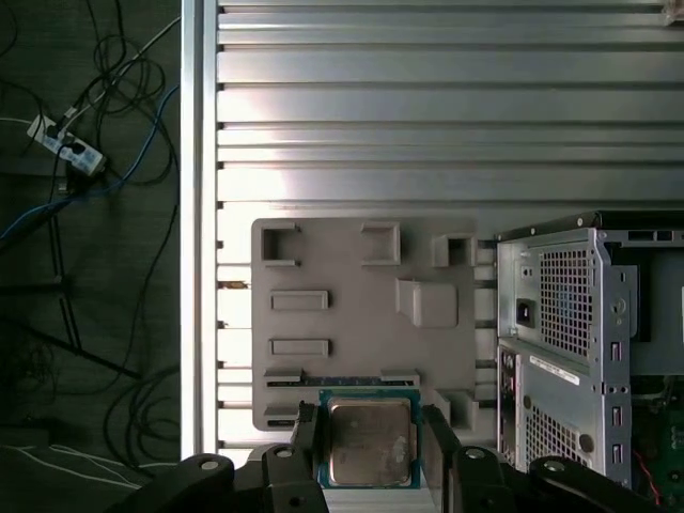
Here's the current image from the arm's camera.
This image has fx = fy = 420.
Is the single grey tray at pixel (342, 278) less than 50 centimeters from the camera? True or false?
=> True.
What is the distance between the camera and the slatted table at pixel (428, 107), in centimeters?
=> 42.3 centimeters.
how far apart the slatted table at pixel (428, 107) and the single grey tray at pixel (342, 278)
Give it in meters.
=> 0.192 meters.
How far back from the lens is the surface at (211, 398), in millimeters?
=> 419 millimeters.
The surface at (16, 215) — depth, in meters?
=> 1.226 meters.
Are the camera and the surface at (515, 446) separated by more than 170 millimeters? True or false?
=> True.
